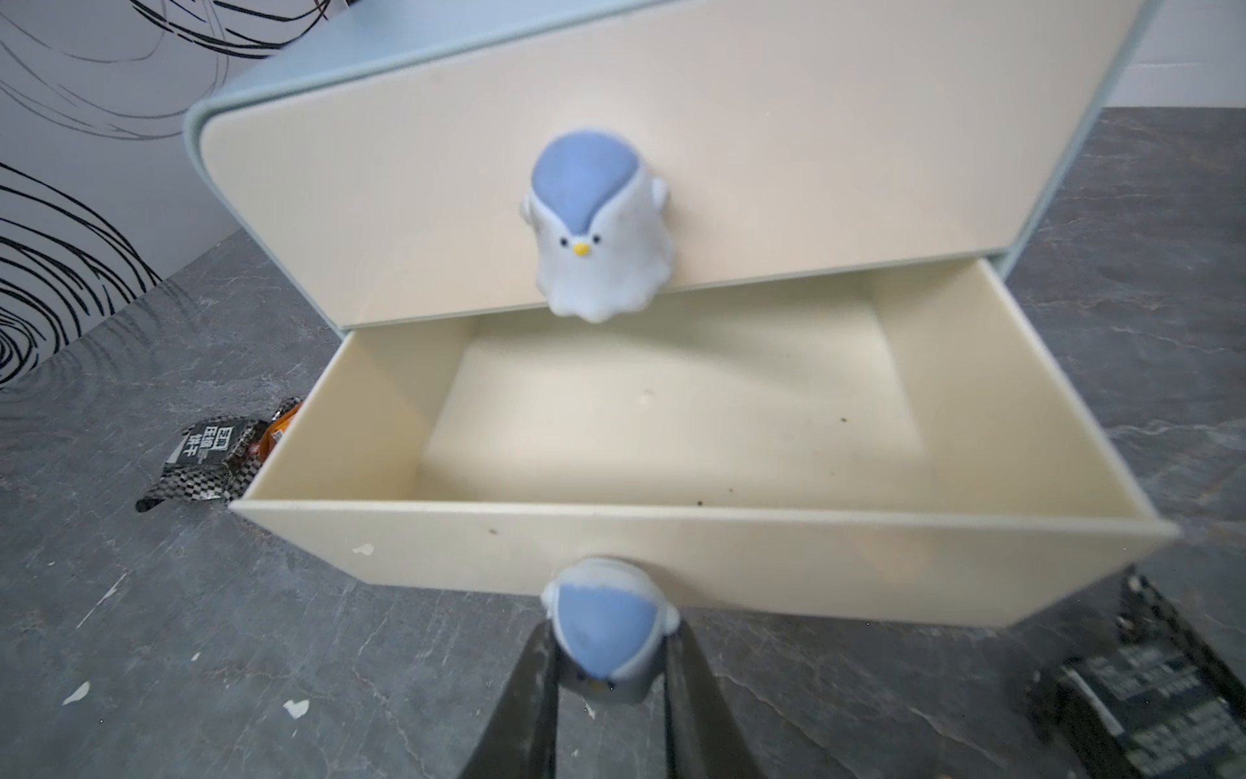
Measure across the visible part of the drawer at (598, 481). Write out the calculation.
Actual size: about 17.3 cm
Edges: (248, 518), (1100, 430)
Size in pixels = sqrt((1100 - 248)^2 + (518 - 430)^2) = 857 px
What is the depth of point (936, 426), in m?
0.118
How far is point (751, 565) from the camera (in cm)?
9.0
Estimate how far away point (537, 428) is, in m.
0.155
